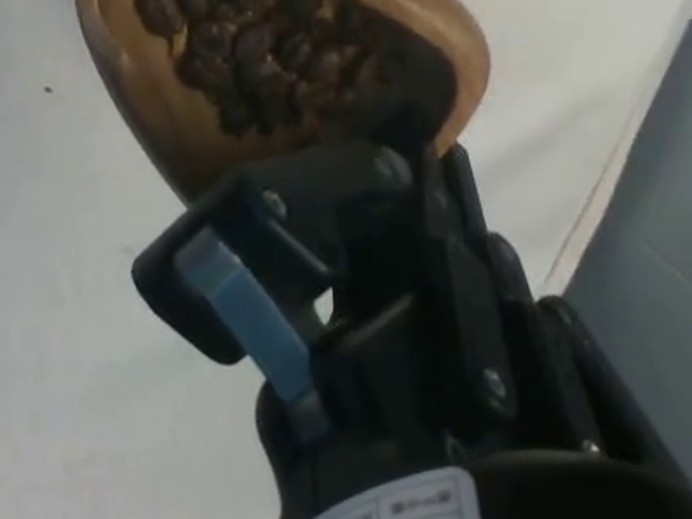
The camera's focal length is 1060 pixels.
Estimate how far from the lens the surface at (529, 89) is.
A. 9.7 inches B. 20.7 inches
B

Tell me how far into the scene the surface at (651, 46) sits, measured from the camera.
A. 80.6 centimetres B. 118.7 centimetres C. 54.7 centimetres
C

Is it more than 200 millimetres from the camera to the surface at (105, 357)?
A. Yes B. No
A

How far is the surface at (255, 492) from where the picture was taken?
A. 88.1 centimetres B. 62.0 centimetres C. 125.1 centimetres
B

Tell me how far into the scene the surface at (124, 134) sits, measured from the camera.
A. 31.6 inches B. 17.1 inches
B

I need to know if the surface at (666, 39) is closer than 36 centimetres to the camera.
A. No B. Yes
A

